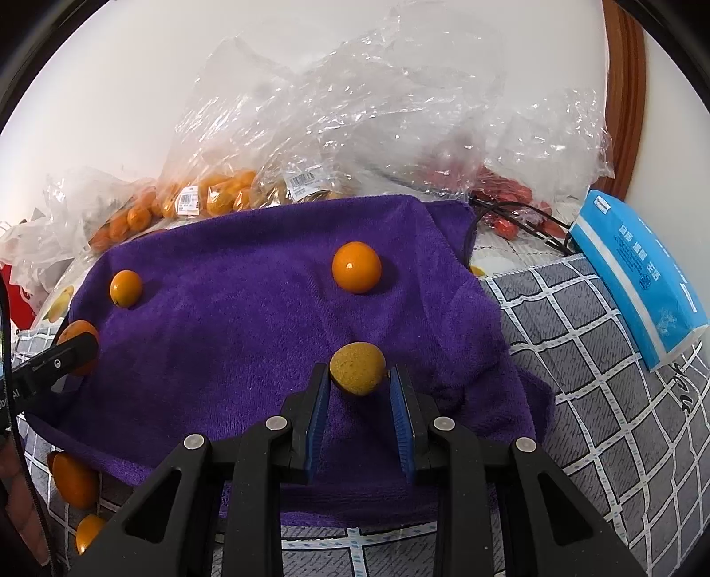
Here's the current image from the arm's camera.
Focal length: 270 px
If this image were split down the middle into two tiles, which tile would lack the part of the purple towel at (242, 305), left or right?
right
A rangefinder aimed at the small yellow fruit at (358, 363) accidentally measured the small orange at (356, 263) instead. Is the resulting reading for the small yellow fruit at (358, 363) too high or too low?
too high
Suppose a laser rangefinder on the camera measures both. Which reflection returns sooner, the small yellow fruit at (358, 363) or the small orange at (356, 263)?
the small yellow fruit
In top-left-origin pixel coordinates, would checking whether the y of the small yellow fruit at (358, 363) is below the y of the small orange at (356, 263) numerically return true?
no
